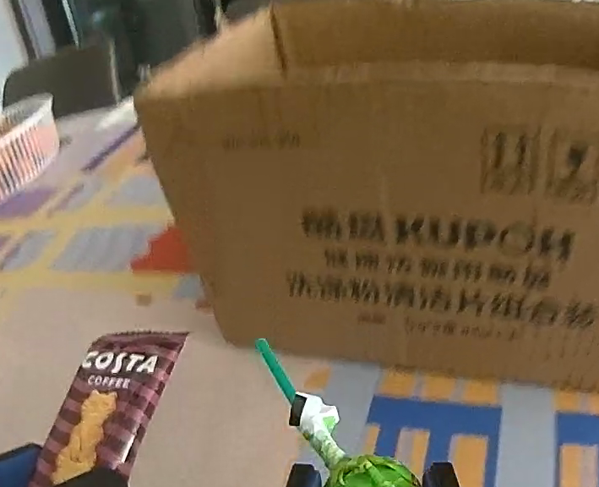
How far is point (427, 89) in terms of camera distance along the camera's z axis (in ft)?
0.498

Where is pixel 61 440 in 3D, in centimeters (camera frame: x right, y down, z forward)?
(-8.2, 6.2, 15.4)

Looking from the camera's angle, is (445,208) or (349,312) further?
(349,312)

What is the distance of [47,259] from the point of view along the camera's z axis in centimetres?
42.9

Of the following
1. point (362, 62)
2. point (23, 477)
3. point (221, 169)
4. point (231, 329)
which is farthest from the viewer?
point (362, 62)

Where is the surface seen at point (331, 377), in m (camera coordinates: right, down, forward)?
(0.016, 0.066, 0.252)

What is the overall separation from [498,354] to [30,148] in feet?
2.045

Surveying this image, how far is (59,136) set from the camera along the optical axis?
2.493ft

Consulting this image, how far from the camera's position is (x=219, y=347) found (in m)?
0.287

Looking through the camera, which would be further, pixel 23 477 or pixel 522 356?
pixel 522 356

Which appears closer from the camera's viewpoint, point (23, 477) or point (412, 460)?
point (23, 477)

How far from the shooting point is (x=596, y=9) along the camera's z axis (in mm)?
225

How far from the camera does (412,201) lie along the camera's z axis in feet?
0.589

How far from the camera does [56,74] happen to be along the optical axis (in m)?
0.890

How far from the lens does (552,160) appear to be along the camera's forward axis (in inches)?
5.84

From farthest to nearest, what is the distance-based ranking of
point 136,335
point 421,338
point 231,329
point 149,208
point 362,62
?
point 149,208 > point 362,62 > point 231,329 > point 421,338 > point 136,335

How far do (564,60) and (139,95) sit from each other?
21.6 centimetres

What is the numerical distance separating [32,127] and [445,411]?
61.3 cm

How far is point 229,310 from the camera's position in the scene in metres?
0.262

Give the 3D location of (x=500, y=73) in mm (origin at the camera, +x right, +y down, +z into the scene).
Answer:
(57, -53, 141)

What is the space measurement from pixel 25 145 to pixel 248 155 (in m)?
0.541

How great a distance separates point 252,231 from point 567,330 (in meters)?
0.136

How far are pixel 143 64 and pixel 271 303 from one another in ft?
5.984
